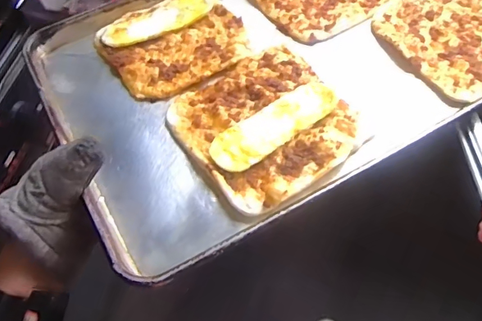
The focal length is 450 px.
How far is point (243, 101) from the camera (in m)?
0.469
